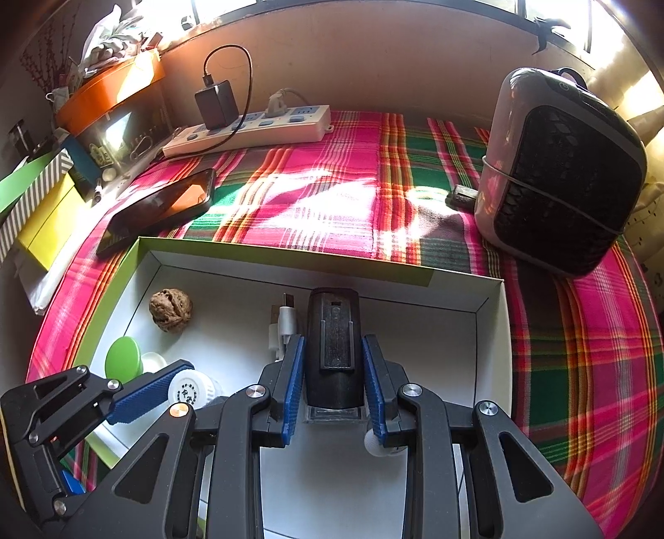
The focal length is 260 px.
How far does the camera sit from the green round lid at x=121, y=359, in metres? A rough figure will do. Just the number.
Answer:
0.10
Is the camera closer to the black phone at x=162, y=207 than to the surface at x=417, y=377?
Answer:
No.
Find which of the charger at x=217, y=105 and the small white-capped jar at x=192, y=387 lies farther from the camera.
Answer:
charger
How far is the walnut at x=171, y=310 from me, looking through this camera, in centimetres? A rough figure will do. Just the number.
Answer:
13
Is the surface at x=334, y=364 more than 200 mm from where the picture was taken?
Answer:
No.
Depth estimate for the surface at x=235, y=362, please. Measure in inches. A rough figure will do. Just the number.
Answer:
5
